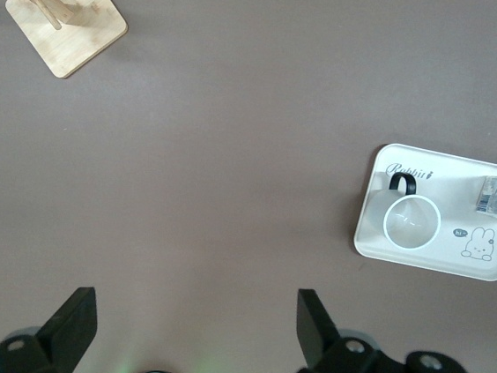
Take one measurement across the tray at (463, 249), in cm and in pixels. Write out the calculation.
Real size ≈ 22.0 cm
Edge pixels: (423, 267), (446, 154)
Apparent size = √((446 - 423)² + (267 - 154)²) = 115 px
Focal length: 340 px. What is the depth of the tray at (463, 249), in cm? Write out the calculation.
Depth = focal length × real size / apparent size = 340 × 22.0 / 115 = 65.0 cm
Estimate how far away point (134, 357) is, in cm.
69.8
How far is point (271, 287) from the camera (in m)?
0.672
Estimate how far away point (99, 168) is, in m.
0.645
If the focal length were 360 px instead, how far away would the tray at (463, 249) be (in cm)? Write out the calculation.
Depth = focal length × real size / apparent size = 360 × 22.0 / 115 = 68.9 cm
